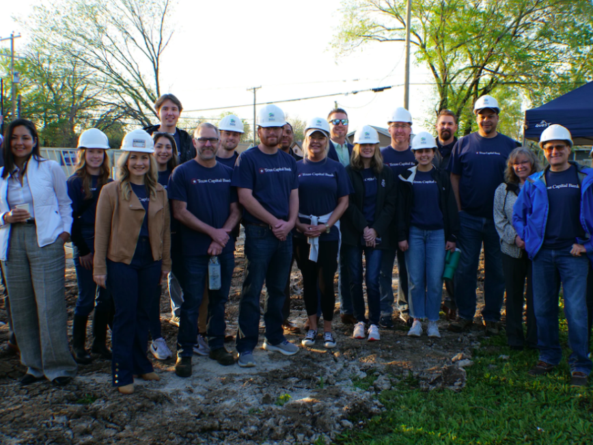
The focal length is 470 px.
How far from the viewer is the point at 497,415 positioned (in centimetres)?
331

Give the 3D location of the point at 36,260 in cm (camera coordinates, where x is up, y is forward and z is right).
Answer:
(-30, 380, -200)

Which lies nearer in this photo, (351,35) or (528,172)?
(528,172)

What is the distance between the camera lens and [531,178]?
13.1 feet

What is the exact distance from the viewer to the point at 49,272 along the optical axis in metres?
3.83

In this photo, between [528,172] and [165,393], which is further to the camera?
[528,172]

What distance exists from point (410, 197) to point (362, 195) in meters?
0.52

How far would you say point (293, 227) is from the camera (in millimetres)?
4498

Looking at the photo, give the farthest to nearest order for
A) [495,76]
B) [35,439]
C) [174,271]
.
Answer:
1. [495,76]
2. [174,271]
3. [35,439]

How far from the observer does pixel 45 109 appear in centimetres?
3278

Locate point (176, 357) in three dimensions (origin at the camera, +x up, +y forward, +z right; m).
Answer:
(-1.28, 4.54, -1.12)

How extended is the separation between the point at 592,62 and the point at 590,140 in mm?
14353

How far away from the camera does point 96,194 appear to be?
419 centimetres

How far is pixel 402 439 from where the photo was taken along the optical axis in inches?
121

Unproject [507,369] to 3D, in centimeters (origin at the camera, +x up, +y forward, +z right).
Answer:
(-131, 405, 188)

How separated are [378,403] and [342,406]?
1.00 feet

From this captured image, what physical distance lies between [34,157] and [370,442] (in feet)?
11.0

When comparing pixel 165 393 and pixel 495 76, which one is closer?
pixel 165 393

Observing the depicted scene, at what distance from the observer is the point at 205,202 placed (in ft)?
13.5

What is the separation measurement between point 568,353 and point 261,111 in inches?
146

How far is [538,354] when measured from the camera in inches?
173

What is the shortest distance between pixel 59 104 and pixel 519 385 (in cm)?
3466

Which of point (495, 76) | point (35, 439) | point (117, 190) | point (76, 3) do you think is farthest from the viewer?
point (76, 3)
